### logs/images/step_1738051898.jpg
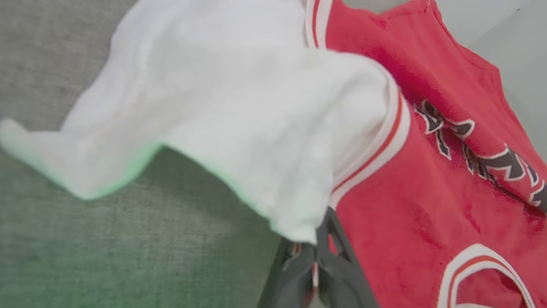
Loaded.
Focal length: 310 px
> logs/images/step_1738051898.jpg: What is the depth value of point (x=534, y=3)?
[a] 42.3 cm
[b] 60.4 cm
b
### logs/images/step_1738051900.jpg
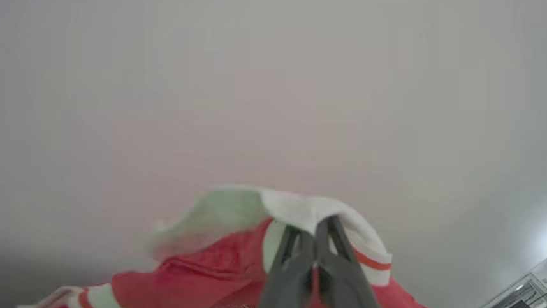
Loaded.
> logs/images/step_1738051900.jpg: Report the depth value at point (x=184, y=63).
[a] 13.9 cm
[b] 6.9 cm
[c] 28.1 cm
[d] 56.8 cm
c
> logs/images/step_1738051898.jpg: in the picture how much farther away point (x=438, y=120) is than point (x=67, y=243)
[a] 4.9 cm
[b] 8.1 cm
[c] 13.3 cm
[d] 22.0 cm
c
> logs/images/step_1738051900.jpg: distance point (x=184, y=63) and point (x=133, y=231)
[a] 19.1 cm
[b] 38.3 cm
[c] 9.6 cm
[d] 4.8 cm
a
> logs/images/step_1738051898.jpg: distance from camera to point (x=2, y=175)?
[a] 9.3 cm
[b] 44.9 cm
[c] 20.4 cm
a
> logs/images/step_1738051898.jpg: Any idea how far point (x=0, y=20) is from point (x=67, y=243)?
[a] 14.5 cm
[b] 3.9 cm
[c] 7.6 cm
c
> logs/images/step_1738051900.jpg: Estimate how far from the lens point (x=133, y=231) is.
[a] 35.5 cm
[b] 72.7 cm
a
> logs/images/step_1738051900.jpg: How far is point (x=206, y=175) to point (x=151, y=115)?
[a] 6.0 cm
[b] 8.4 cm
b
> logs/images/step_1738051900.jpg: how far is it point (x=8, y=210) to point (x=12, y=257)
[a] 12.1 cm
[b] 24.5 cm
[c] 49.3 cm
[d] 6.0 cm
d
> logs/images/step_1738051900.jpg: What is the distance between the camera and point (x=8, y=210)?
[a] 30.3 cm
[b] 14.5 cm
a
